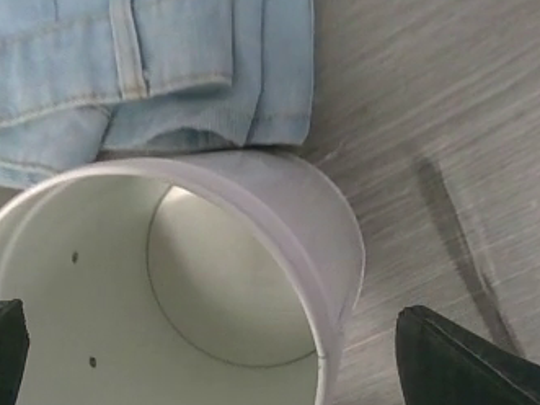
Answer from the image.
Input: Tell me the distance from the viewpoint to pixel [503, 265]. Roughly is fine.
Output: 11 in
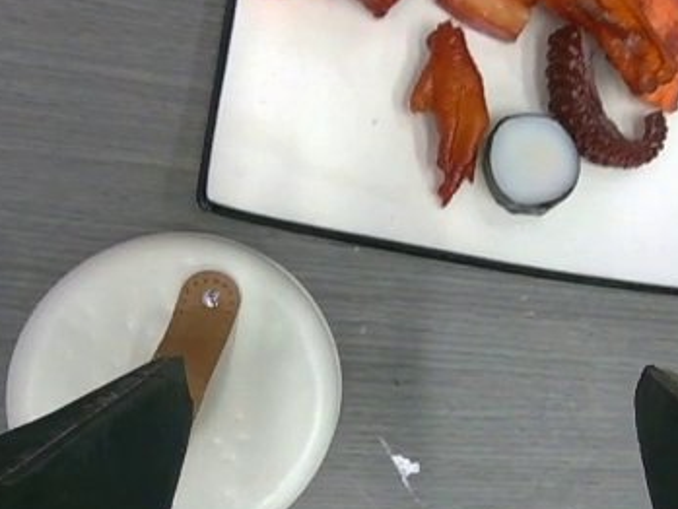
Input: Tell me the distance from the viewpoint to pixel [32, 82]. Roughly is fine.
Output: 11 in
